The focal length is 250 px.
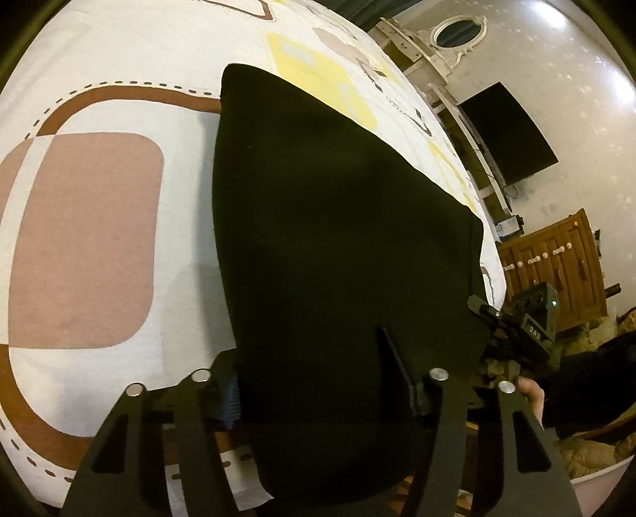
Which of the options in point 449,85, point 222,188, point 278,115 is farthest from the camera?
point 449,85

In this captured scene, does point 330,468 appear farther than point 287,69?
No

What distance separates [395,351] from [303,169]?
0.330ft

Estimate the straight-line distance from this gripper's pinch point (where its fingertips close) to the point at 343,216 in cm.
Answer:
6.3

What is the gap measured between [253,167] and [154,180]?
0.184 ft

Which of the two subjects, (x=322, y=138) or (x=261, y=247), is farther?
(x=322, y=138)

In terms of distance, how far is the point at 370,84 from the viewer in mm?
400

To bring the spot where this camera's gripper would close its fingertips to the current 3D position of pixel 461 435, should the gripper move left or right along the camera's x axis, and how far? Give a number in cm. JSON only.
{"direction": "right", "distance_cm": 3.7}

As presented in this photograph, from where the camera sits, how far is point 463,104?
4.741 feet

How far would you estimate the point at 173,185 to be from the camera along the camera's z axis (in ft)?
0.361

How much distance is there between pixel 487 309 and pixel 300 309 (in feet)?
0.660

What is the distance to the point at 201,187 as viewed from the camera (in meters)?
0.121

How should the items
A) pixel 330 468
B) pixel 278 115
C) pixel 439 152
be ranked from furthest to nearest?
1. pixel 439 152
2. pixel 278 115
3. pixel 330 468

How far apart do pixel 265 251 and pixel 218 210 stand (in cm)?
3.2

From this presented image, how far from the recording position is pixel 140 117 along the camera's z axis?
10.3 centimetres

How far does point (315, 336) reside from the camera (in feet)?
0.305

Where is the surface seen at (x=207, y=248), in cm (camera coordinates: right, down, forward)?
(-5.6, -0.8, 11.4)

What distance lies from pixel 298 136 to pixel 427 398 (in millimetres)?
145

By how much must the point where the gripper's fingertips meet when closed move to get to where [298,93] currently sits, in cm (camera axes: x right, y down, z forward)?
(-1.5, -15.6, 1.3)

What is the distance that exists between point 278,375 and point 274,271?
4.0 centimetres

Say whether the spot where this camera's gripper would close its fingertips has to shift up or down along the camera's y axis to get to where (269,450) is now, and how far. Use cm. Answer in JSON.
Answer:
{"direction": "down", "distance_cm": 4.0}

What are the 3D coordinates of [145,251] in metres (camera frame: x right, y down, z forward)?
(-0.081, -0.006, 0.093)

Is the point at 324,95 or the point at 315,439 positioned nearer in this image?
the point at 315,439

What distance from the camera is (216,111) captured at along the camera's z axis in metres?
0.142

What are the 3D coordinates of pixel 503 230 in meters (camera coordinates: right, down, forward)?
(1.291, -0.241, 1.370)

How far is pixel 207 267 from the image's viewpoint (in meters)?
0.111

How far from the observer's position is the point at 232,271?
9.8 cm
